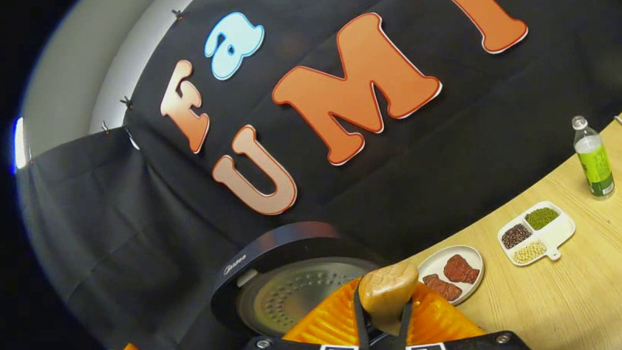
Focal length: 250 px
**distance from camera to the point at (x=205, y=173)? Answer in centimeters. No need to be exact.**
about 95cm

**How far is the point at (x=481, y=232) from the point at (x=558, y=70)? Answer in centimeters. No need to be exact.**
about 57cm

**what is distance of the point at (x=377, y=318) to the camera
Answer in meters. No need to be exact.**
about 0.10m

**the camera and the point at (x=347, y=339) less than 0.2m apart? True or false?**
true

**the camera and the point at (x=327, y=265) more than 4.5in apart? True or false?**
true

